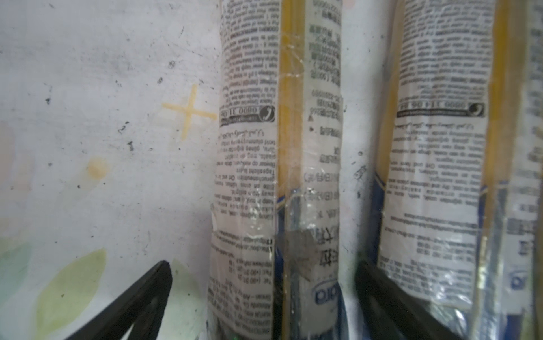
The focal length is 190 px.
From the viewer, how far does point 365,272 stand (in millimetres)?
96

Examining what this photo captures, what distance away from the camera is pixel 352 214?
11.7 cm

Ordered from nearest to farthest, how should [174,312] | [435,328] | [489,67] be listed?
[435,328] → [489,67] → [174,312]

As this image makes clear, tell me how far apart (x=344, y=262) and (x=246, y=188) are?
0.08 metres

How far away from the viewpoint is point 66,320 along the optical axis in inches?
4.39

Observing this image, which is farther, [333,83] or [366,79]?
[366,79]

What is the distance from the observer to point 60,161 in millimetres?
114

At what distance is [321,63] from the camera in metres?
0.09

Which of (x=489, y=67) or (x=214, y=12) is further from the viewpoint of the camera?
(x=214, y=12)

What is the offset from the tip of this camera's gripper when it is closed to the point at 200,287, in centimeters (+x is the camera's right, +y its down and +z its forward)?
(-3.8, 1.8, 2.0)

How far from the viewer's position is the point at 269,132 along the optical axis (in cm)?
8.6

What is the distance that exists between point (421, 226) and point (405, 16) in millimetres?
103

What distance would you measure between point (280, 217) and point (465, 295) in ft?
0.30

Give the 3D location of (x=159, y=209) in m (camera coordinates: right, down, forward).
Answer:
(-0.063, 0.026, 0.115)

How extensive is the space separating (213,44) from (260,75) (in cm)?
5.3

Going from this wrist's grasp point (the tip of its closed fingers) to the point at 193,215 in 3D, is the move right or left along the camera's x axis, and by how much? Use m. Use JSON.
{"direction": "left", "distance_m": 0.043}

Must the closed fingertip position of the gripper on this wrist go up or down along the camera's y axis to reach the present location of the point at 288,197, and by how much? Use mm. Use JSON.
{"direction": "up", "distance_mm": 37}

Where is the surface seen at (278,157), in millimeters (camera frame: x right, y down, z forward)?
(6, -2, 84)

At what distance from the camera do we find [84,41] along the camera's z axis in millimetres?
117

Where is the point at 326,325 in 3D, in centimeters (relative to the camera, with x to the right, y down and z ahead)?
(2.7, 6.5, 8.2)

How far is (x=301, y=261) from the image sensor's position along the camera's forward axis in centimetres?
8.0

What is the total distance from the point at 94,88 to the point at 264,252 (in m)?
0.13

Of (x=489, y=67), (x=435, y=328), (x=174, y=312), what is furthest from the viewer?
(x=174, y=312)

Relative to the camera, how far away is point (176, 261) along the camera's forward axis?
0.11m

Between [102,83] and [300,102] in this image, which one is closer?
[300,102]

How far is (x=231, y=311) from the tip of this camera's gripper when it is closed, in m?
0.02
